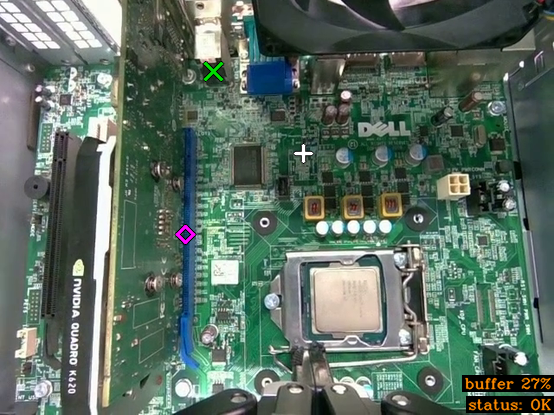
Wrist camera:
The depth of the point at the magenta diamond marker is 15.7cm.
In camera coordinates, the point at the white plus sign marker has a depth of 17.2cm.
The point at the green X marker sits 16.7cm from the camera.
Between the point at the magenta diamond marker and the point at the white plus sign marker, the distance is 7.0cm.
